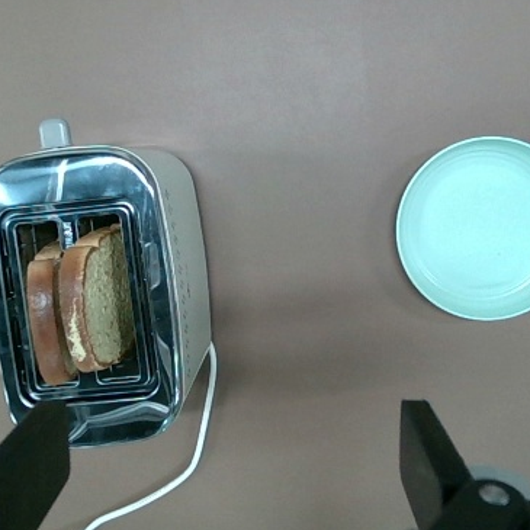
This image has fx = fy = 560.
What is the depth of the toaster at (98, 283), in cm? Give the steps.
Physical span ~ 24.7 cm
Edge pixels: (80, 146), (119, 441)
Span in pixels = sqrt((119 - 80)**2 + (441 - 146)**2) = 298 px
Distance from the camera = focal length * physical span / span in pixels = 560 * 24.7 / 298 = 46.4 cm
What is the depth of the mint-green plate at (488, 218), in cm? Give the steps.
Physical span ~ 19.9 cm
Edge pixels: (489, 137), (489, 320)
Span in pixels = 320 - 137 = 183 px
Distance from the camera = focal length * physical span / span in pixels = 560 * 19.9 / 183 = 60.9 cm
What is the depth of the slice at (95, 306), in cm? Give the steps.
Physical span ~ 10.4 cm
Edge pixels: (87, 235), (103, 367)
Span in pixels = sqrt((103 - 87)**2 + (367 - 235)**2) = 133 px
Distance from the camera = focal length * physical span / span in pixels = 560 * 10.4 / 133 = 43.8 cm
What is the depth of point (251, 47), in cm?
61.8
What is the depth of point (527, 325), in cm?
62.7
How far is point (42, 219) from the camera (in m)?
0.455
